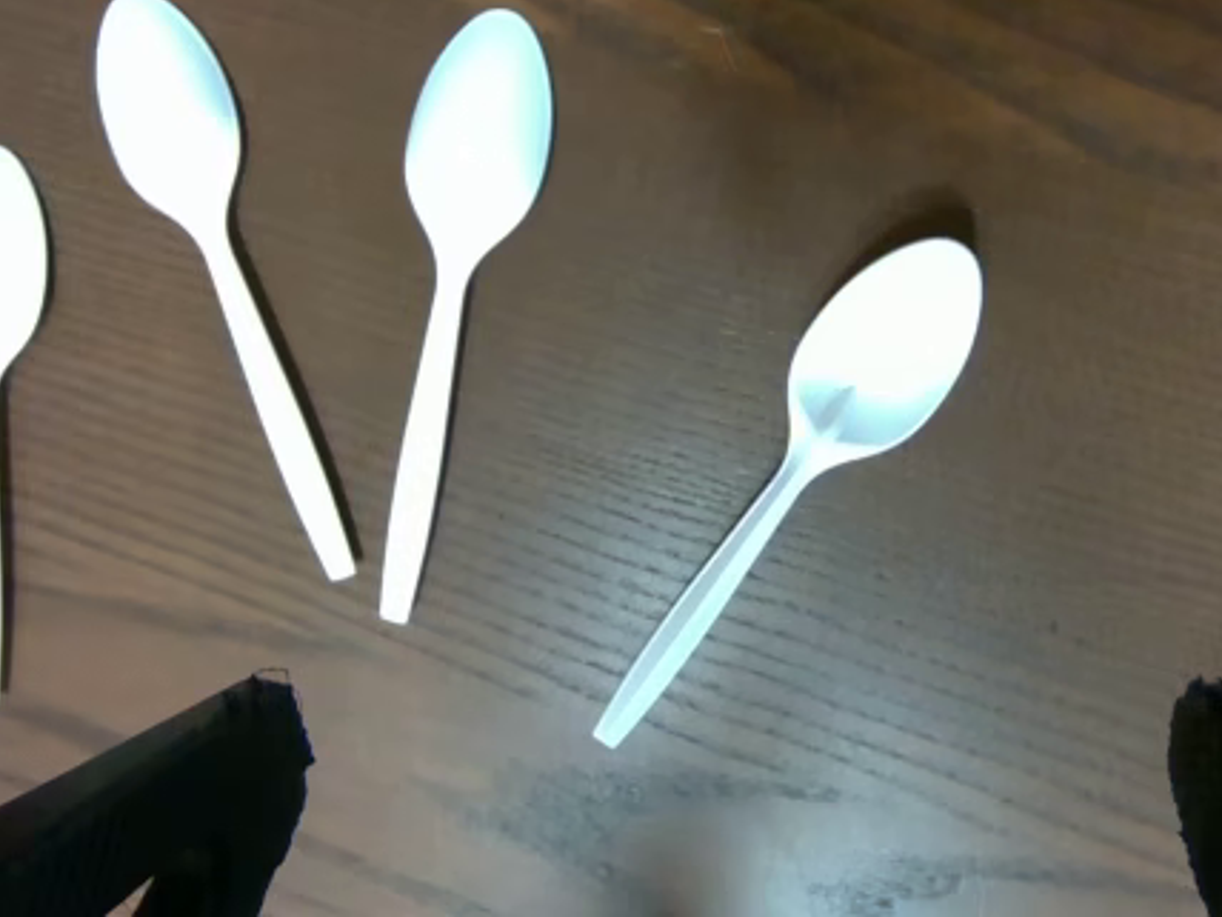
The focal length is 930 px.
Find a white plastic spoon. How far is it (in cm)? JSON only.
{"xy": [886, 344], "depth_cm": 22.8}
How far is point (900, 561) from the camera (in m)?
0.25
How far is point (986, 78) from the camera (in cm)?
22.7
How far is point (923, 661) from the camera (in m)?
0.25
